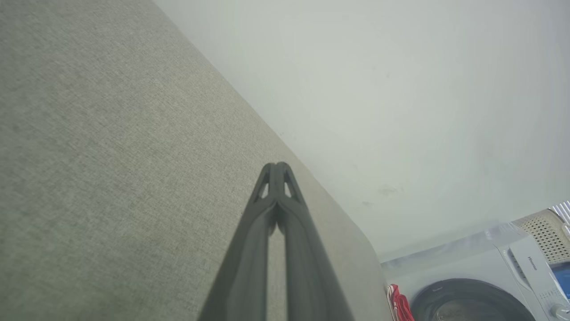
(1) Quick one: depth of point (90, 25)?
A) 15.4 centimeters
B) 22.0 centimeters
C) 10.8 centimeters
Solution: A
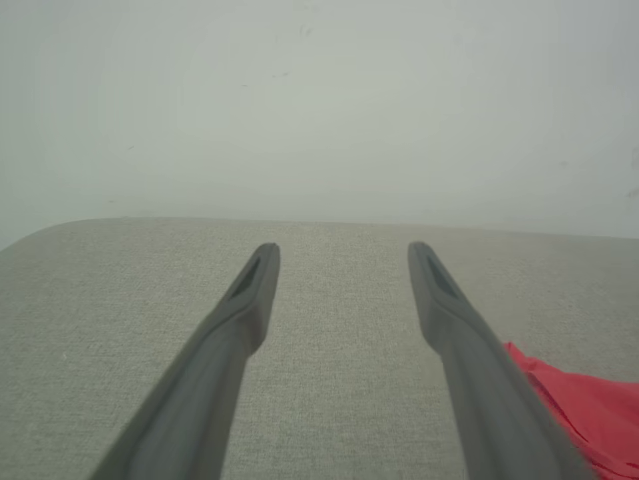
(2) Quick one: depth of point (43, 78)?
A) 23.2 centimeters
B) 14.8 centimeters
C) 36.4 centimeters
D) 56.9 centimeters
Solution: D
